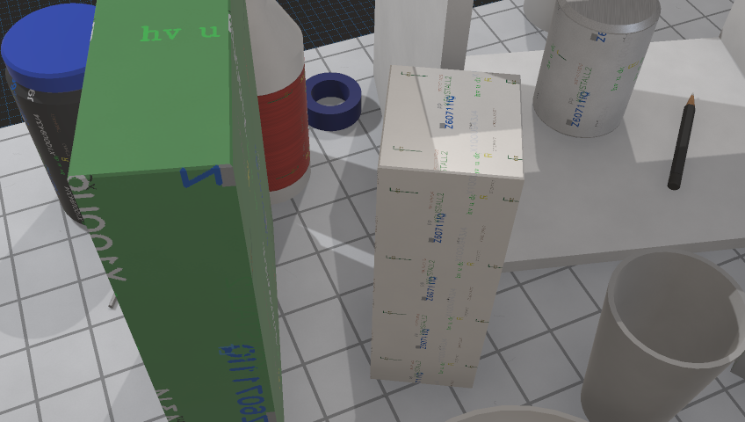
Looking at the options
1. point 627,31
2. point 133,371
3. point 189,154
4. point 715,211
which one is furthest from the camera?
point 715,211

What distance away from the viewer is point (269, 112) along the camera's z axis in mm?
524

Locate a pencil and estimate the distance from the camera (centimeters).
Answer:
(682, 145), 61.4 centimeters

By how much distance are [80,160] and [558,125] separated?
1.471 feet

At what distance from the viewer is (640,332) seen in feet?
1.57

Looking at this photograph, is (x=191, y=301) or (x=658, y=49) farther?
(x=658, y=49)

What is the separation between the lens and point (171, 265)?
0.925 ft

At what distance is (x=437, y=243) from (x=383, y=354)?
117mm

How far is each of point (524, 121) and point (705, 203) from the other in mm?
151

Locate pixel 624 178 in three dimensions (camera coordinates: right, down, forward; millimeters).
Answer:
(193, -25, 602)

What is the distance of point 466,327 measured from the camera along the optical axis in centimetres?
44.5

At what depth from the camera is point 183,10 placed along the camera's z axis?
297 millimetres

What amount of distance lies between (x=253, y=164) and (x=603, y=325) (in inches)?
8.10

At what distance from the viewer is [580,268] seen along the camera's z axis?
56.2 centimetres

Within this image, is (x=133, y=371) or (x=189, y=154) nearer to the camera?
(x=189, y=154)

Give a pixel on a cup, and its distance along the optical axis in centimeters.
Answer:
(669, 323), 46.5 centimeters

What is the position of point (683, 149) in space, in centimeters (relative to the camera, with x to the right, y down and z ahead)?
(24.1, -4.7, 61.0)

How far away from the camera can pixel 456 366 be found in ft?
1.57

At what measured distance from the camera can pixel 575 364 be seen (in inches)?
20.19
